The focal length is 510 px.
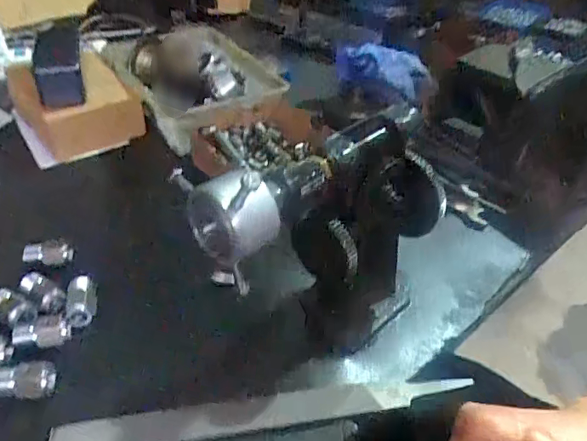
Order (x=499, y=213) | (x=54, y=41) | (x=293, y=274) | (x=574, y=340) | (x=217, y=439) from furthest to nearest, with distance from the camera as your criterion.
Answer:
(x=574, y=340)
(x=54, y=41)
(x=499, y=213)
(x=293, y=274)
(x=217, y=439)

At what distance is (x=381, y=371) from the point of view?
0.40 meters

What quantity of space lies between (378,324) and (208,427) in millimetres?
165

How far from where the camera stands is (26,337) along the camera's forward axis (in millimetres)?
395

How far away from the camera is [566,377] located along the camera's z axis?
108.6 cm

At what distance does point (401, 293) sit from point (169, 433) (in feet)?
0.77

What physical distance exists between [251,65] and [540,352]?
878 millimetres

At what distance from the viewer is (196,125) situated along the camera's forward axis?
58.9 cm

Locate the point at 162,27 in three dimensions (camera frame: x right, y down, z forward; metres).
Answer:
(-0.241, -0.353, 0.929)

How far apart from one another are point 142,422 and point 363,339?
186 millimetres

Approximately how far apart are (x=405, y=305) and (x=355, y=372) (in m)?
0.09

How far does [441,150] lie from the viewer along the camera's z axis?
680 millimetres

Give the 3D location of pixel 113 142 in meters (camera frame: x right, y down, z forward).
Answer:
(-0.225, -0.098, 0.635)

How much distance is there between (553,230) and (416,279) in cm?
19.7

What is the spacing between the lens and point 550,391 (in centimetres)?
105.0

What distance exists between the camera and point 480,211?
0.57m

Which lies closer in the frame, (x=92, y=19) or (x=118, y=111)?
(x=118, y=111)

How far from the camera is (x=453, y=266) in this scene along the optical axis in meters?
0.51

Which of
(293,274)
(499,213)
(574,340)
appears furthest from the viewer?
(574,340)

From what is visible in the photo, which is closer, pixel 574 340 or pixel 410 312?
pixel 410 312

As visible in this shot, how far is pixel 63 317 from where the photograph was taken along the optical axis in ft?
1.34

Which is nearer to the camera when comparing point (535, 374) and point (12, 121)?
point (12, 121)

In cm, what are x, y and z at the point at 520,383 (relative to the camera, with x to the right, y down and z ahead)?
(47.1, 33.9, 105.4)
